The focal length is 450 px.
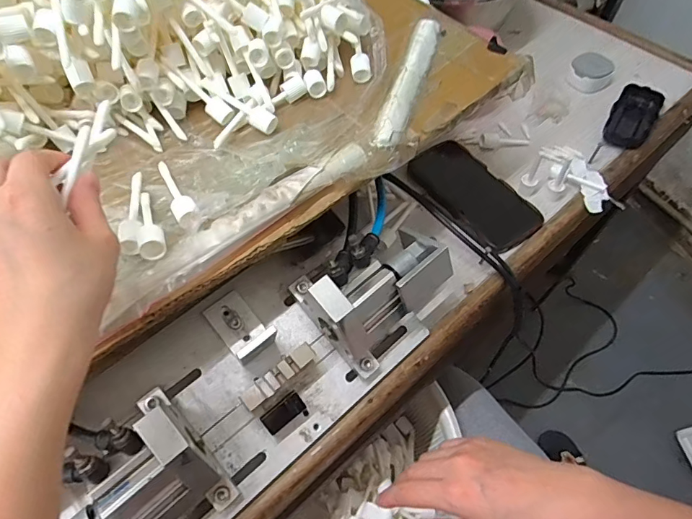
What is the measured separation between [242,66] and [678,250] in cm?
149.9

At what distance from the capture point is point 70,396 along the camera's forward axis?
0.204 meters

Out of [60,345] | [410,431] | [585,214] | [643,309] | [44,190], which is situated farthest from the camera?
[643,309]

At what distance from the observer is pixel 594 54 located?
67.5cm

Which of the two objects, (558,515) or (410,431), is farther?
(410,431)

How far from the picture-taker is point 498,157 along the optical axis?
0.599m

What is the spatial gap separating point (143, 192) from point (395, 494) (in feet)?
1.048

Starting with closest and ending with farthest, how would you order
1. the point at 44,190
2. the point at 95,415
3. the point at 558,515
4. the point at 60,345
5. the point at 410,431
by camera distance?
the point at 60,345 → the point at 44,190 → the point at 558,515 → the point at 95,415 → the point at 410,431

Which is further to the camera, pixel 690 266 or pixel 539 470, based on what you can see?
pixel 690 266

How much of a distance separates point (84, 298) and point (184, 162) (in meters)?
0.207

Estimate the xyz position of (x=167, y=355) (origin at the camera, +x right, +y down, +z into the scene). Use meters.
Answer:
(-0.158, 0.085, 0.396)

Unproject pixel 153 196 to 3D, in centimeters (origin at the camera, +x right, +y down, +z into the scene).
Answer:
(-16.1, -5.2, 37.3)

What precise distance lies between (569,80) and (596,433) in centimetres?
82.6

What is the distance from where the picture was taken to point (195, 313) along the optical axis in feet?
1.344

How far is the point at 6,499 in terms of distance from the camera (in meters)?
0.176

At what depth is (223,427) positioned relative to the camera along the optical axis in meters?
0.380

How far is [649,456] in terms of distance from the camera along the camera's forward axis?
40.62 inches

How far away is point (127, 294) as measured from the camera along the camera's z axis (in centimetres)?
30.9

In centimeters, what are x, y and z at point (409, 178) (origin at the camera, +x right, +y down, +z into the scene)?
(8.2, -10.5, 57.9)

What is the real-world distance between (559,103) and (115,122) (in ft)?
1.840

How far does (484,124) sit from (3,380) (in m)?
0.614

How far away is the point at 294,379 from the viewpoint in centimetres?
40.3

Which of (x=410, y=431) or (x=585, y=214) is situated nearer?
(x=585, y=214)
